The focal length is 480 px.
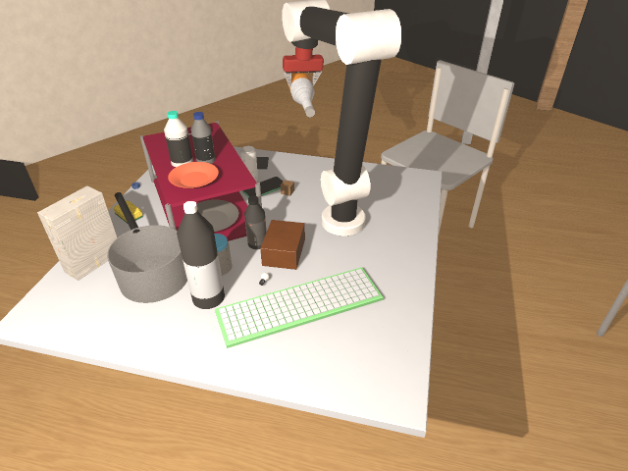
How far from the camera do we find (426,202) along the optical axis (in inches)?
65.44

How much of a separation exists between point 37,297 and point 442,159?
189.3cm

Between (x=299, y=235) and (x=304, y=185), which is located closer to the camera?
(x=299, y=235)

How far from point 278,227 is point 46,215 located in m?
0.62

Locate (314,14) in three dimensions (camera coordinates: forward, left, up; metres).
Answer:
(1.319, -0.001, 0.610)

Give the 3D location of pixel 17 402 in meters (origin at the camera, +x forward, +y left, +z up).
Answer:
(1.886, 1.171, -0.660)

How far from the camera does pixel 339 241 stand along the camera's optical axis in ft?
4.91

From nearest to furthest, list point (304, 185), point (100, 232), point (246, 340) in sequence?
point (246, 340)
point (100, 232)
point (304, 185)

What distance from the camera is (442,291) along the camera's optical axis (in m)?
2.35

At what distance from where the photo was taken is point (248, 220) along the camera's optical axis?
140.3 centimetres

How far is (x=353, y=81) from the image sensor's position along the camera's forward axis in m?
1.18

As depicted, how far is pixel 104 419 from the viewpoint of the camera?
6.007 ft

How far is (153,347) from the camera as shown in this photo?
1.18m

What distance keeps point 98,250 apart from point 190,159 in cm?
38.6

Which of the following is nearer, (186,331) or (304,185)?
(186,331)

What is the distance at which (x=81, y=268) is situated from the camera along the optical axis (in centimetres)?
135.9

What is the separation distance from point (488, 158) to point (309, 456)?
1.67m
